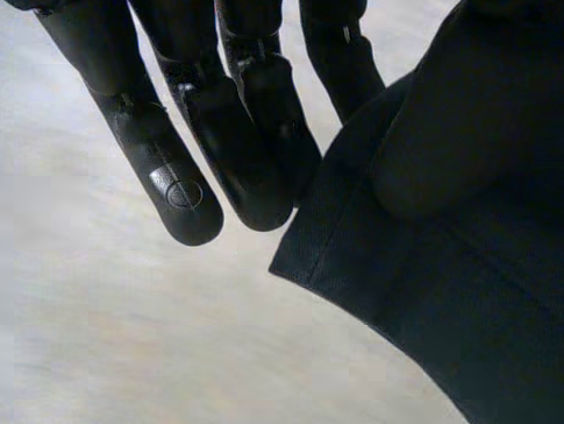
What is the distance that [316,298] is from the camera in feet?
1.771

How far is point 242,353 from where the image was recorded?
545 mm

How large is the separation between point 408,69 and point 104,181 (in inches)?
18.30

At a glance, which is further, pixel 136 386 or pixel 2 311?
pixel 2 311

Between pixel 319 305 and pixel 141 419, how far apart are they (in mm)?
263

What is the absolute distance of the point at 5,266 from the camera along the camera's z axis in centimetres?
71.0

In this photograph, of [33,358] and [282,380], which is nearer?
[282,380]

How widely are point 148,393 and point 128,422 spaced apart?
0.140ft

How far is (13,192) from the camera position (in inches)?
29.65

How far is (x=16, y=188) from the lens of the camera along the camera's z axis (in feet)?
2.474

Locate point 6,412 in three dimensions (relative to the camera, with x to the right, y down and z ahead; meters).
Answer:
(-0.373, 0.273, 0.627)

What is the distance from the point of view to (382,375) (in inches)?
19.09

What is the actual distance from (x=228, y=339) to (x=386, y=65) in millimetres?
409

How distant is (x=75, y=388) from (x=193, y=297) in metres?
0.201

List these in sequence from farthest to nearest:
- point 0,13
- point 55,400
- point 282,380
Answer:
point 0,13 → point 55,400 → point 282,380

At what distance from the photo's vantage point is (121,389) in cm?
58.2

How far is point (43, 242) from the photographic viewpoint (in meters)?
0.700

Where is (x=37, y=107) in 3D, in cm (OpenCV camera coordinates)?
(-40.8, -17.4, 79.9)

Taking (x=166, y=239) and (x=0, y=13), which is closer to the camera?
(x=166, y=239)

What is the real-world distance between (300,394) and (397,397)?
108 millimetres

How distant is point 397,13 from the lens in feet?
2.069

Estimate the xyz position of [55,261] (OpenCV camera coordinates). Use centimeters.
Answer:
(-32.9, 7.3, 68.2)

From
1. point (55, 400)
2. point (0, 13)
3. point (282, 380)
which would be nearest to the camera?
point (282, 380)
